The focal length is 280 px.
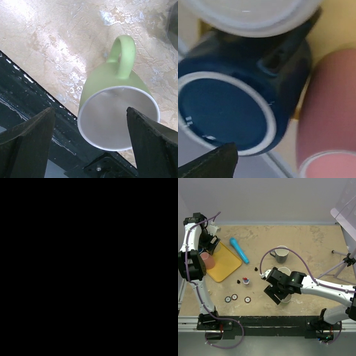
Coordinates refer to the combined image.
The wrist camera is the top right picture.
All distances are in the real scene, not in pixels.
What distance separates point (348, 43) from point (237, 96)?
10.4 centimetres

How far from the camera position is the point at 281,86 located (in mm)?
174

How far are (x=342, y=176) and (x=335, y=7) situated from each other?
0.408 ft

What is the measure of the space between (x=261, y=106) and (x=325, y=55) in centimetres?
9.0

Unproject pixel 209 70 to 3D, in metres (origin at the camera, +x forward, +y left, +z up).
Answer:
(0.167, 0.031, 0.010)

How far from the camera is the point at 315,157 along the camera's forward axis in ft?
0.52

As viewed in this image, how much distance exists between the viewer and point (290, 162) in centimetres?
33.6

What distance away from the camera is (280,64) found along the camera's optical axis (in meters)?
0.17

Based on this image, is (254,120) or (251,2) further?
(254,120)

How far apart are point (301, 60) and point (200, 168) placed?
11.8 centimetres

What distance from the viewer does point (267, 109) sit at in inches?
6.74

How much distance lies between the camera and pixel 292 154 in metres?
0.32

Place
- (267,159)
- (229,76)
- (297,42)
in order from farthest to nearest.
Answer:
(267,159) > (297,42) > (229,76)

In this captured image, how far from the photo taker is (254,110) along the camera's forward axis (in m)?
0.17

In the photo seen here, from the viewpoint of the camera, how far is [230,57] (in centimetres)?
16.9

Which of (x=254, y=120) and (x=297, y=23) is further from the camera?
(x=254, y=120)

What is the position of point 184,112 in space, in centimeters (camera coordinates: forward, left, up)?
(19.4, 5.2, -1.6)
